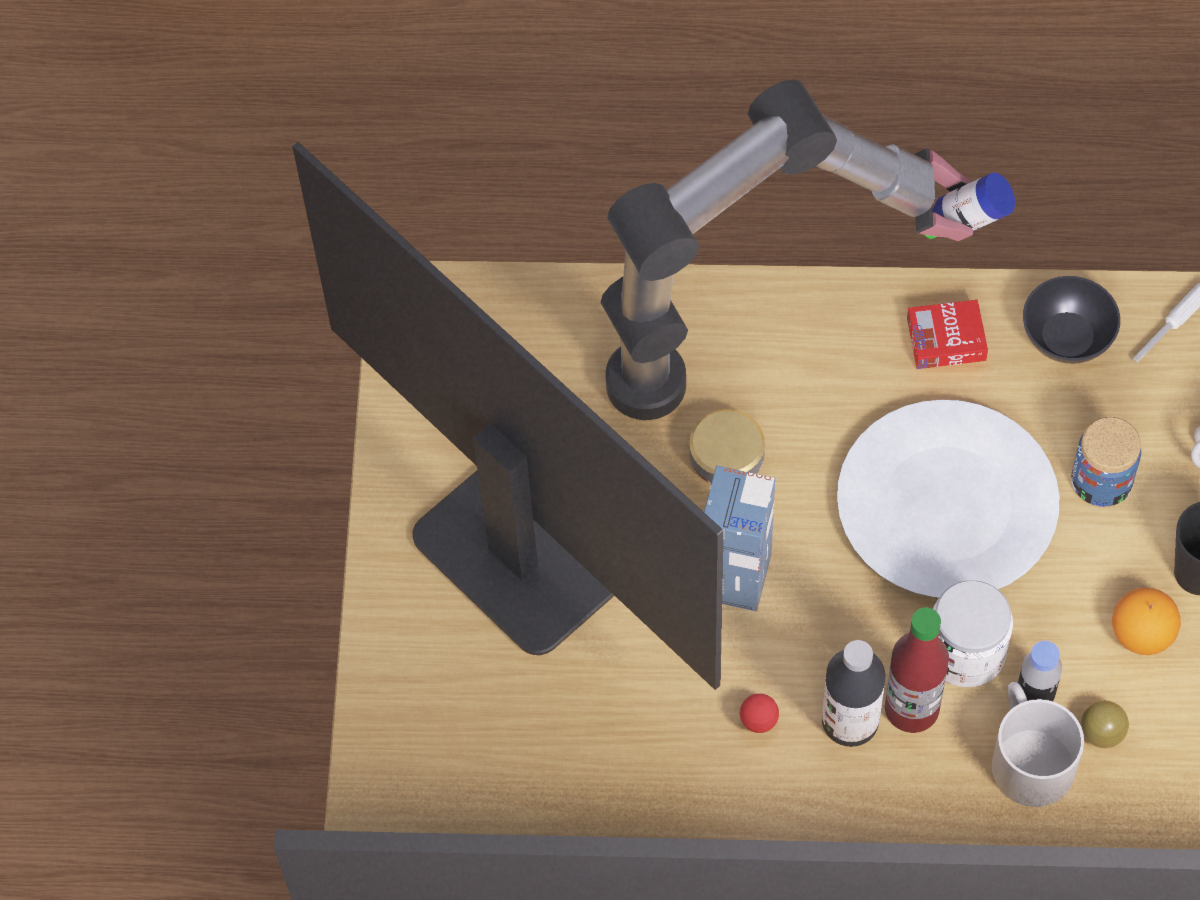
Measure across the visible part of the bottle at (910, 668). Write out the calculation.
Physical size ≈ 5.9 cm
Endpoints: (890, 665), (946, 674)
Size in the image = sqrt((946 - 890)^2 + (674 - 665)^2) = 57 px
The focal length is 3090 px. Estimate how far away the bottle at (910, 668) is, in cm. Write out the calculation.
Distance from the camera = focal length * physical size / size in the image = 3090 * 5.9 / 57 = 319.8 cm
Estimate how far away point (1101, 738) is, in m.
3.306
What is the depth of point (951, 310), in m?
3.564
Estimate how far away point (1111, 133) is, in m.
4.498
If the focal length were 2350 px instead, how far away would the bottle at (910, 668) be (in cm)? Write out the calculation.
Distance from the camera = focal length * physical size / size in the image = 2350 * 5.9 / 57 = 243.2 cm
